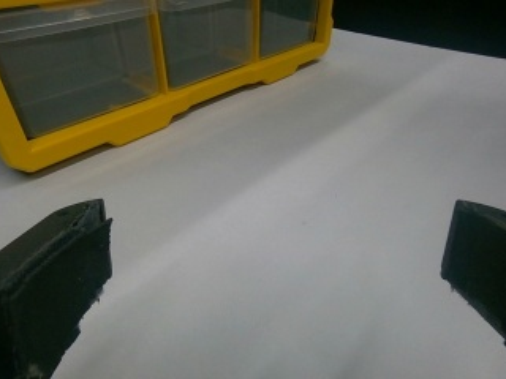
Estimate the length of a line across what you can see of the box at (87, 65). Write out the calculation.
True size ≈ 10.9 cm
Edge pixels: (1, 76), (152, 57)
Apparent size = √((152 - 1)² + (76 - 57)²) = 152 px
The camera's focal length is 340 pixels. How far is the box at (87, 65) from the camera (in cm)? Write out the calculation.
Depth = focal length × true size / apparent size = 340 × 10.9 / 152 = 24.4 cm
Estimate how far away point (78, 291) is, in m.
0.08
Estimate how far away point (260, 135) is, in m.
0.30
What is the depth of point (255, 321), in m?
0.16
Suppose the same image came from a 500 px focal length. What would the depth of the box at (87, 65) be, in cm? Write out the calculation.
Depth = focal length × true size / apparent size = 500 × 10.9 / 152 = 35.9 cm
